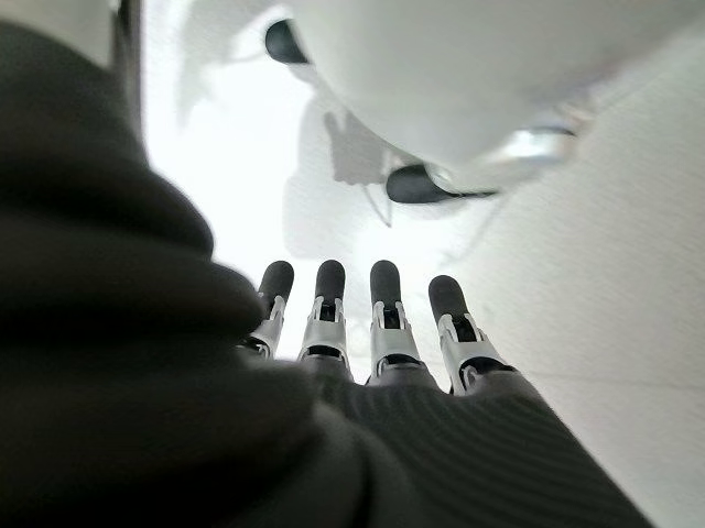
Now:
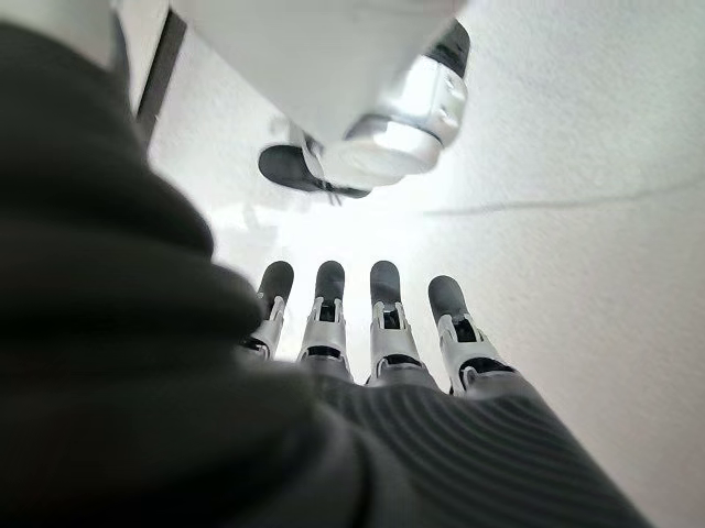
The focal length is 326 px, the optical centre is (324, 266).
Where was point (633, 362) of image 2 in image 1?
[654, 253]
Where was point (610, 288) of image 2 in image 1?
[588, 181]
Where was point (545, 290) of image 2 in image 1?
[512, 209]
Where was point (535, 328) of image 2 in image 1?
[517, 251]
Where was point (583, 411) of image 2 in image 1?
[613, 326]
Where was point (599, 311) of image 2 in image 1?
[585, 210]
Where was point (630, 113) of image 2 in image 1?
out of view
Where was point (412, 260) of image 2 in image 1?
[362, 226]
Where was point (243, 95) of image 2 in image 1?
[166, 140]
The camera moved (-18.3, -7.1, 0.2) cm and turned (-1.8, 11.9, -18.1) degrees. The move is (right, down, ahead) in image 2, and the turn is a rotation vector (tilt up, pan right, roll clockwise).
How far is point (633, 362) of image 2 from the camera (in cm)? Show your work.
In image 1: (654, 253)
Lens distortion: small
Without the rotation = (654, 253) rotated by (1.8, -11.9, 18.1) degrees = (531, 323)
Disparity in x = 531 - 633 = -102 px
Pixels from centre = 531 - 324 = 207 px
Depth = (focal length × move right - pixels from centre × move ahead) / disparity = (326 × (-18.3) - 207 × 0.2) / (-102) = (-5965.8 - 41.4) / (-102) = -6007.2 / (-102) = 58.9 cm
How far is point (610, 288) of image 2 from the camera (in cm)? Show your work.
In image 1: (588, 181)
Lens distortion: small
Without the rotation = (588, 181) rotated by (1.8, -11.9, 18.1) degrees = (505, 248)
Disparity in x = 505 - 610 = -105 px
Pixels from centre = 505 - 324 = 181 px
Depth = (focal length × move right - pixels from centre × move ahead) / disparity = (326 × (-18.3) - 181 × 0.2) / (-105) = (-5965.8 - 36.2) / (-105) = -6002 / (-105) = 57.2 cm
